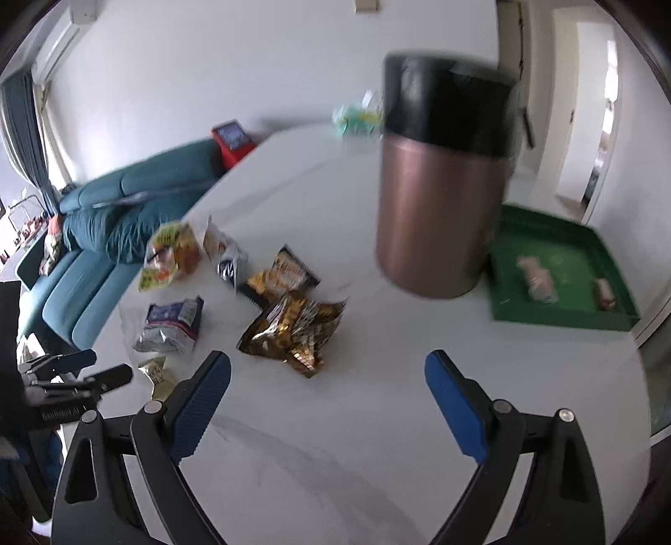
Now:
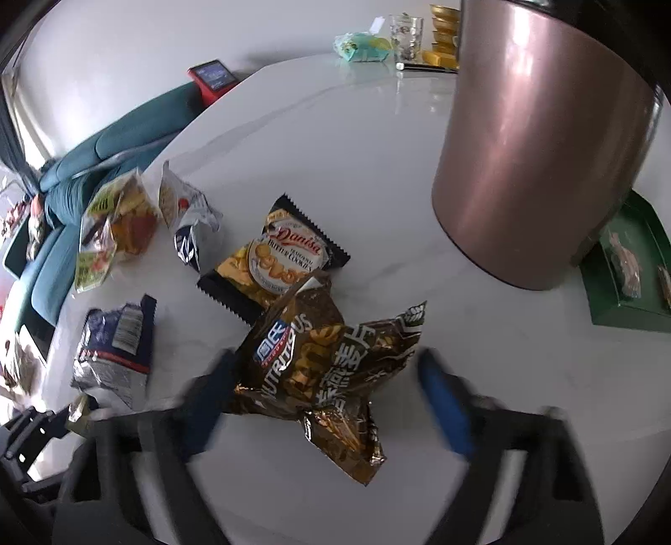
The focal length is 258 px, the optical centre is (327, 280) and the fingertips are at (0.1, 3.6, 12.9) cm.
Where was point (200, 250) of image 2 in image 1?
[237, 272]
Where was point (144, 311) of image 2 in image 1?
[198, 304]
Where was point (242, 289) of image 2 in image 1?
[260, 292]
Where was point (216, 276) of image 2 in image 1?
[246, 286]
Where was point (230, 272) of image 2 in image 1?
[254, 284]
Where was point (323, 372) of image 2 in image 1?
[296, 319]
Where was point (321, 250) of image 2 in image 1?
[303, 275]
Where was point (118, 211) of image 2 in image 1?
[178, 244]
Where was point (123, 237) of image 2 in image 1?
[179, 261]
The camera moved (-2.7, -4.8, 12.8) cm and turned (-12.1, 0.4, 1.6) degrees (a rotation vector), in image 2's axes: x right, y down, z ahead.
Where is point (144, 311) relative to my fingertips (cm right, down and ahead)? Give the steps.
In image 1: (198, 304)
Lens distortion: significant, but it mostly cancels in the depth
Corrected for the turn = (198, 304) rotated by (12.1, -0.4, -1.6) degrees = (196, 253)
Shift in y = 253 - 311 = -58 px
Pixels from centre = 253 - 280 = -27 px
Depth = (focal length * move down - pixels from centre * move ahead) / shift = (258 * (-4.8) - (-27) * 12.8) / (-58) = (-1238.4 - (-345.6)) / (-58) = -892.8 / (-58) = 15.4 cm
Right of the camera ~ -13.5 cm
Down from the camera ~ 2.3 cm
From the fingertips = (right, down, depth) - fingertips = (-13.5, 2.3, 15.4) - (0.1, 3.6, 12.9) = (-13.6, -1.3, 2.5) cm
Is that point where the fingertips would close? no
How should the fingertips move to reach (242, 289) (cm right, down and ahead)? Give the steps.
In image 1: (260, 292)
Lens distortion: small
Corrected for the turn = (260, 292) rotated by (12.1, -0.4, -1.6) degrees = (257, 239)
Shift in y = 239 - 289 = -50 px
Pixels from centre = 239 - 280 = -41 px
Depth = (focal length * move down - pixels from centre * move ahead) / shift = (258 * (-4.8) - (-41) * 12.8) / (-50) = (-1238.4 - (-524.8)) / (-50) = -713.6 / (-50) = 14.3 cm
Right of the camera ~ -4.9 cm
Down from the camera ~ 0.5 cm
From the fingertips = (right, down, depth) - fingertips = (-4.9, 0.5, 14.3) - (0.1, 3.6, 12.9) = (-5.0, -3.1, 1.4) cm
Is that point where the fingertips would close? no
